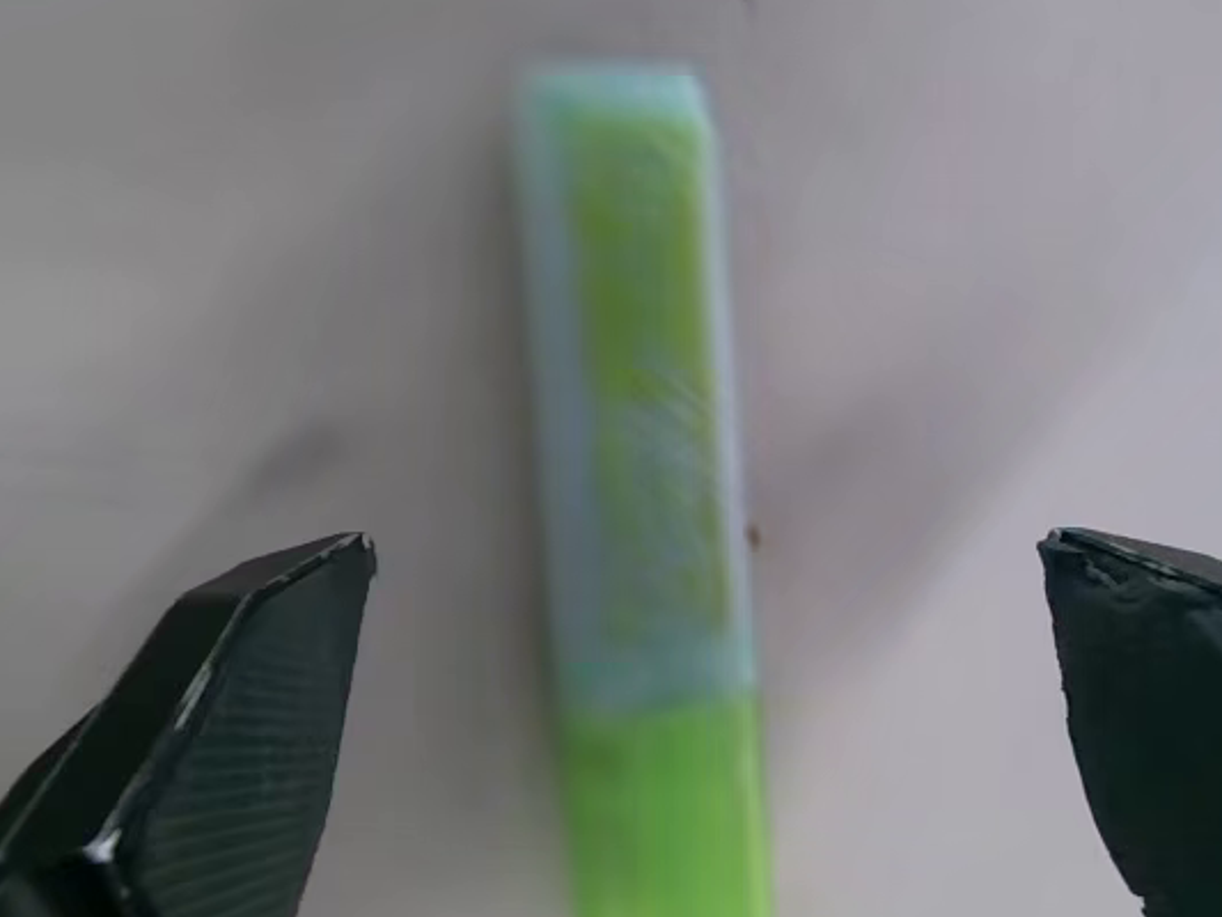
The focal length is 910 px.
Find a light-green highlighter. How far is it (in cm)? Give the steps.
Location: (647, 526)
Edges: (545, 532), (742, 517)
Span in the image = sqrt((742 - 545)^2 + (532 - 517)^2) = 198 px
Real span ≈ 2.4 cm
Depth = focal length * real span / span in the image = 910 * 2.4 / 198 = 11.0 cm
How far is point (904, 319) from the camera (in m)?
0.126
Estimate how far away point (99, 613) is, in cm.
9.5
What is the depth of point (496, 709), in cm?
10.5
